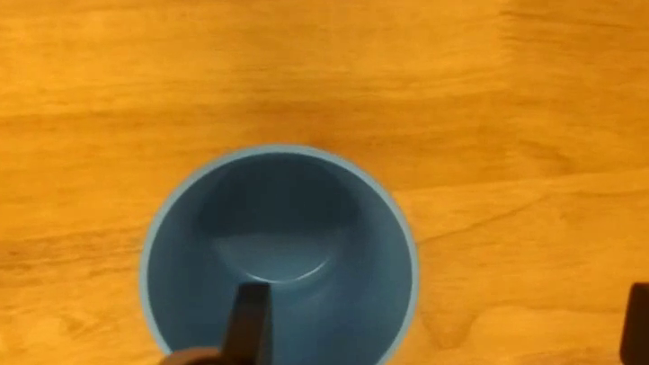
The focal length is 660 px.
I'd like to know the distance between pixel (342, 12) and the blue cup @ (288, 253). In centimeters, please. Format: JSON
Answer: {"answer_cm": 9.7}
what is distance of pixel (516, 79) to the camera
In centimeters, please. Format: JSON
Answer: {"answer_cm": 26.6}
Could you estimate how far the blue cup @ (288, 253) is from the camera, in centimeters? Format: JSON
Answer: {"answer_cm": 26.8}
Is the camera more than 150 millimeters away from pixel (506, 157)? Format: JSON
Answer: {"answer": true}
